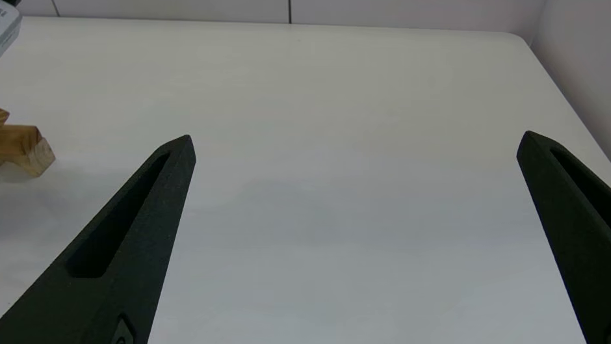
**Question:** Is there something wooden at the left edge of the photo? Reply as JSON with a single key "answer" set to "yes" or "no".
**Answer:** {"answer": "yes"}

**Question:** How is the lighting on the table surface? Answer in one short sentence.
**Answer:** The table is softly lit, with a faint shadow across its middle.

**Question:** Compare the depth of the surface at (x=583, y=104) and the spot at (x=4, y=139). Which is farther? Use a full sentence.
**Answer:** Measured from the camera, the farther of the surface at (x=583, y=104) and the spot at (x=4, y=139) is the surface at (x=583, y=104).

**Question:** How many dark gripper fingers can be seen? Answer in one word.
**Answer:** Two

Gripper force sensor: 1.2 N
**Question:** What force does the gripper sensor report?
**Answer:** 1.2 N

